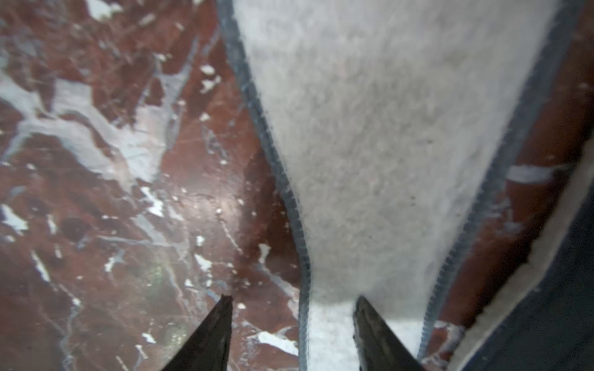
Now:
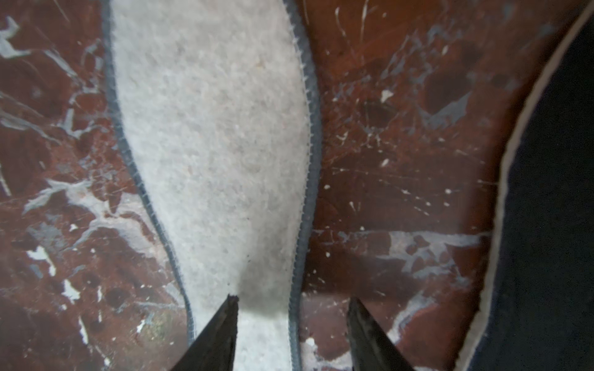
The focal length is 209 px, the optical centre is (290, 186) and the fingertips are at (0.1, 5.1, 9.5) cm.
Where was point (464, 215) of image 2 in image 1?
[541, 138]
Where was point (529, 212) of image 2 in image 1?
out of view
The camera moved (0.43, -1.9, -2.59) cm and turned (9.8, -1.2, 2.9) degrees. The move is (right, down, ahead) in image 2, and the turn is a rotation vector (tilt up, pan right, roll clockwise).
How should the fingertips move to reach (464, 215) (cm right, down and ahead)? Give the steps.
In image 1: (541, 138)
Lens distortion: small
Without the rotation = (541, 138) rotated by (-9.8, 1.2, -2.9) degrees = (542, 161)
Parallax in x = 542 - 464 = 78 px
Pixels from centre = 542 - 290 = 252 px
Depth = (focal length * move right - pixels from centre * move ahead) / parallax = (209 * 0.43 - 252 * (-2.59)) / 78 = (89.87 - (-652.68)) / 78 = 742.55 / 78 = 9.5 cm
Right of the camera = (x - centre x) * depth / focal length = (464 - 290) * 9.5 / 209 = 7.9 cm
Down from the camera = (y - centre y) * depth / focal length = (215 - 186) * 9.5 / 209 = 1.3 cm
From the fingertips = (right, down, depth) - fingertips = (7.9, 1.3, 9.5) - (0.1, 5.1, 9.5) = (7.8, -3.8, 0.0) cm
Would closing now pinch that exact spot? no
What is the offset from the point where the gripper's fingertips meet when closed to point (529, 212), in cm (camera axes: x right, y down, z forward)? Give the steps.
In image 1: out of view, so can't triangulate
Estimated depth ≈ 8.3 cm
Right of the camera = (x - centre x) * depth / focal length = (529 - 290) * 8.3 / 209 = 9.5 cm
Down from the camera = (y - centre y) * depth / focal length = (212 - 186) * 8.3 / 209 = 1.0 cm
From the fingertips = (right, down, depth) - fingertips = (9.5, 1.0, 8.3) - (0.1, 5.1, 9.5) = (9.4, -4.1, -1.2) cm
Would closing now pinch that exact spot? no
